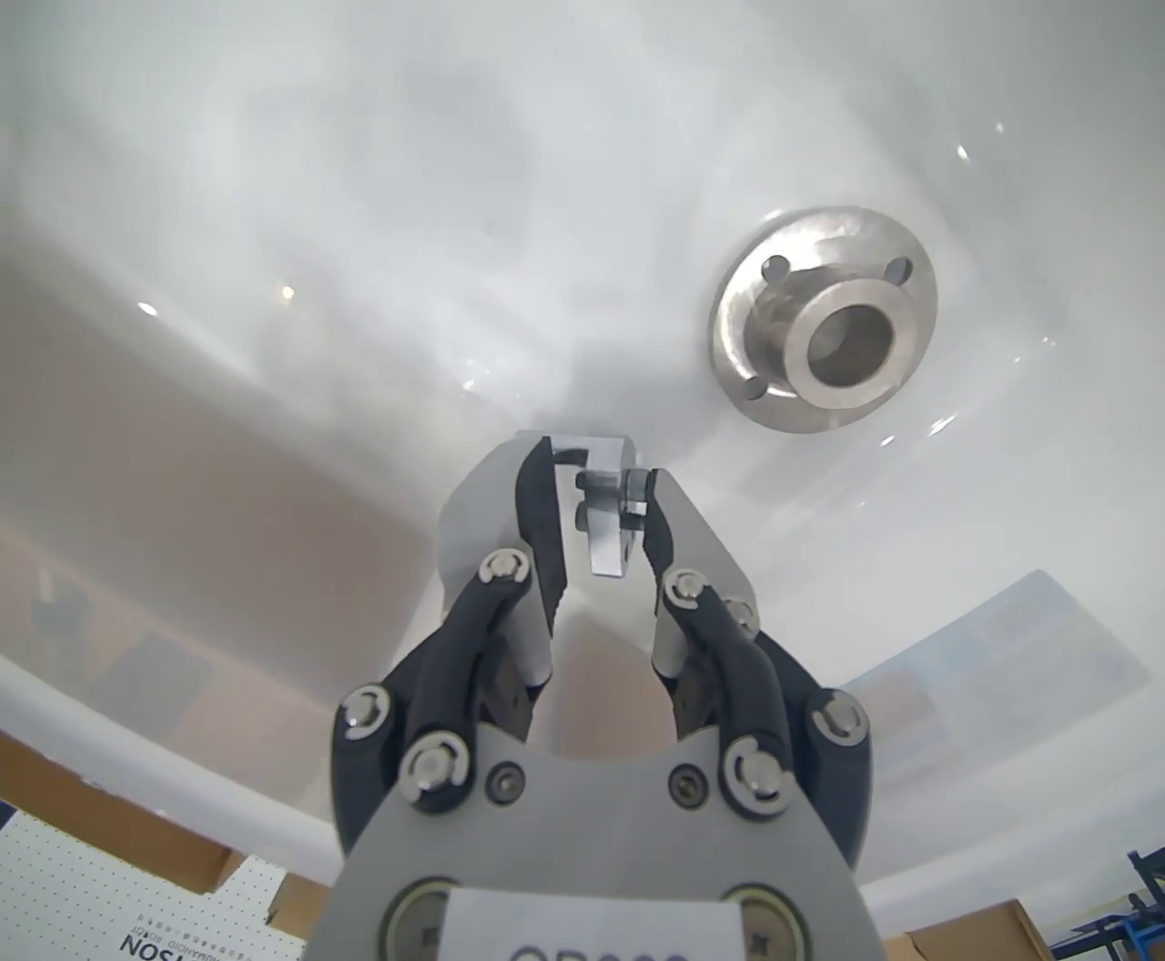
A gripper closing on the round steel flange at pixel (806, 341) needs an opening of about 59 millimeters.
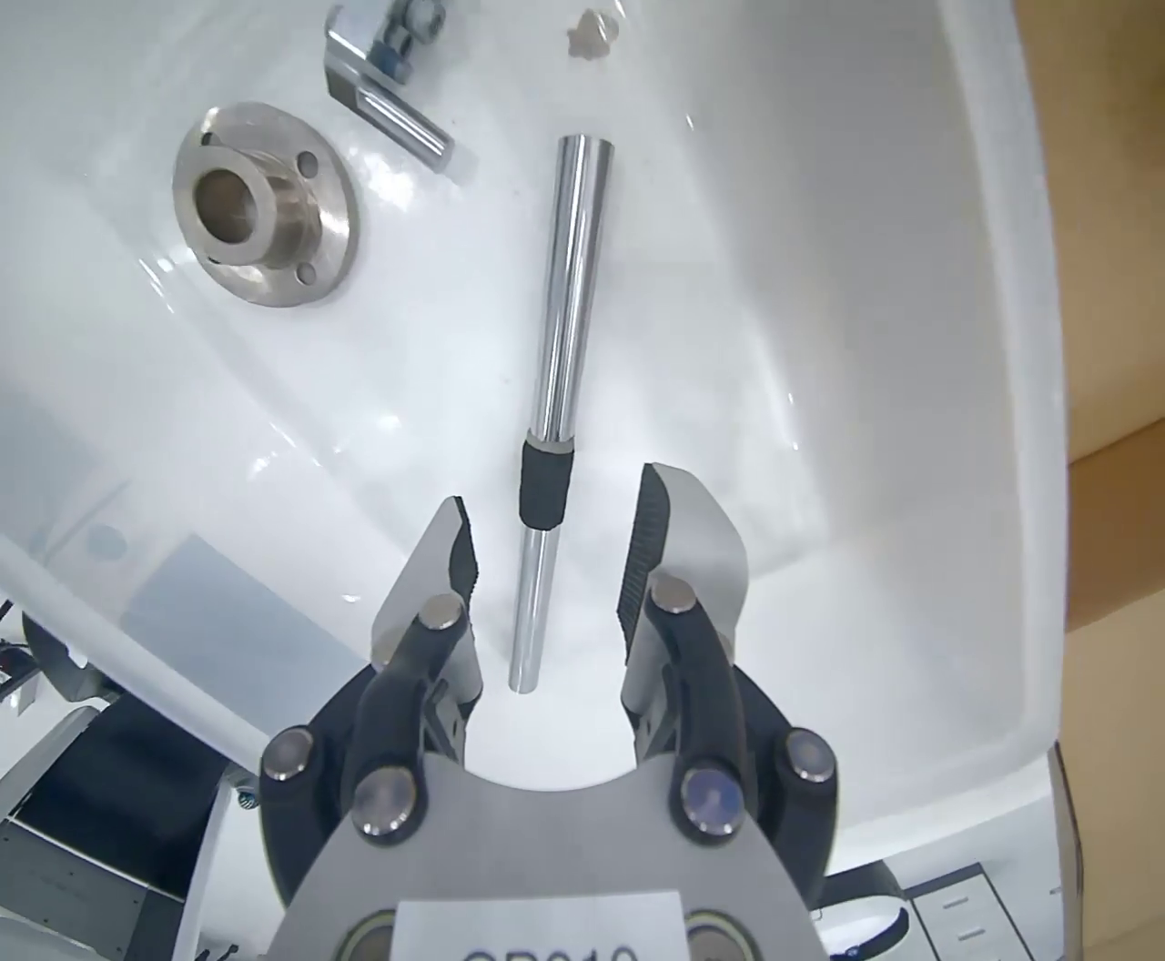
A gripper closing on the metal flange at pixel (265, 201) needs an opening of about 52 millimeters.
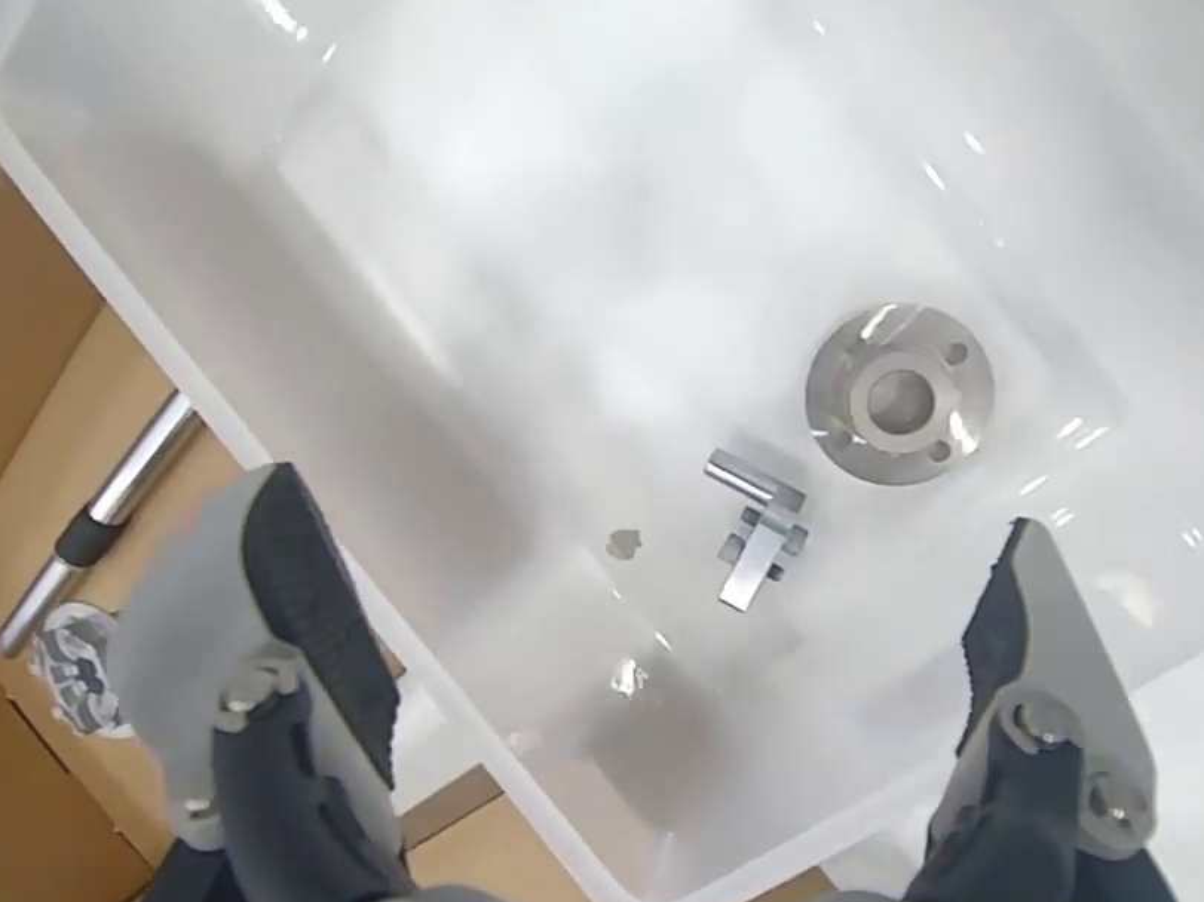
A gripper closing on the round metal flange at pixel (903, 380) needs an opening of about 56 millimeters.
